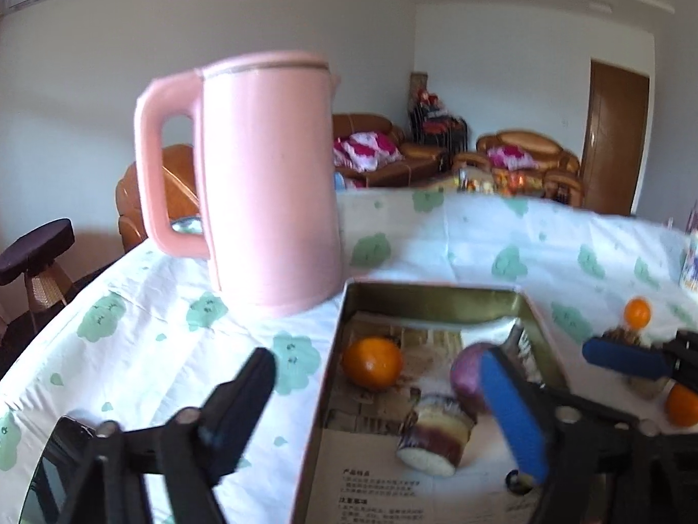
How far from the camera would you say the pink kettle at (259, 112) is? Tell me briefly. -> 202 millimetres or so.
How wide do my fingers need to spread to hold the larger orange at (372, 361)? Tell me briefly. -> I'd say 39 millimetres.
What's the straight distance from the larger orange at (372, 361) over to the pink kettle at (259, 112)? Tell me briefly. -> Straight line: 197 millimetres.
